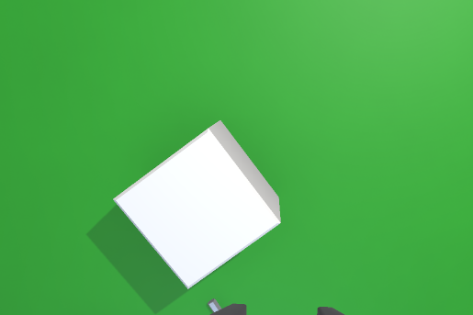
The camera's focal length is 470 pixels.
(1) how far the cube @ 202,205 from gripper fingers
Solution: I'd put it at 9.8 centimetres.
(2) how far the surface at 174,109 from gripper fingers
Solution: I'd put it at 17.5 centimetres.
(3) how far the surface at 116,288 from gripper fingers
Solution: I'd put it at 19.4 centimetres.
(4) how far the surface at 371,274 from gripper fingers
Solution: I'd put it at 17.1 centimetres.
